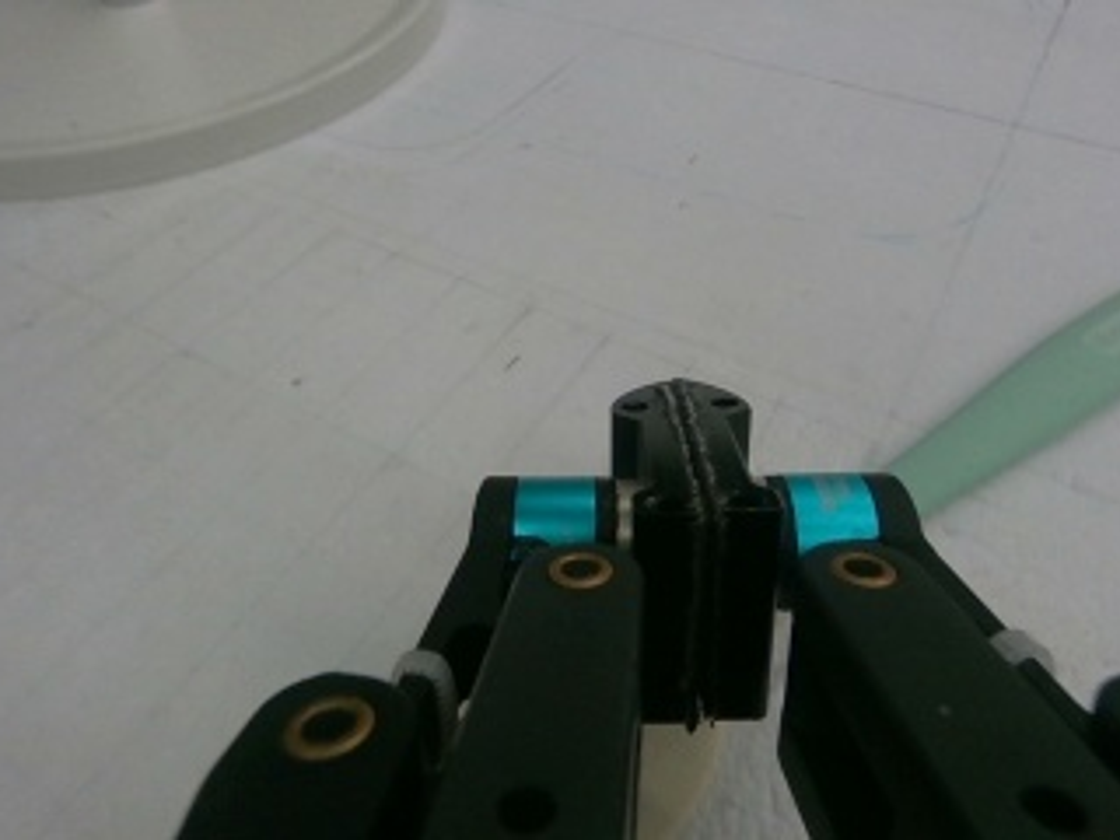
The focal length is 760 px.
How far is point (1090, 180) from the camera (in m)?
0.205
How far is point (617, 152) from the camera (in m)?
0.216
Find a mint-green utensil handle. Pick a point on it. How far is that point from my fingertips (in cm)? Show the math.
Where the fingertips would meet: at (655, 464), depth ~ 11.2 cm
Mint-green utensil handle: at (1104, 355), depth ~ 15.6 cm
Ahead = object depth - fingertip depth = 15.6 - 11.2 = 4.4 cm
Right of the fingertips ~ 9.6 cm
Down from the fingertips ~ -2.0 cm
Distance = sqrt(ahead**2 + right**2 + down**2) = sqrt(4.4**2 + 9.6**2 + (-2.0)**2) = 10.7 cm
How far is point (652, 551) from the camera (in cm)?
7.8
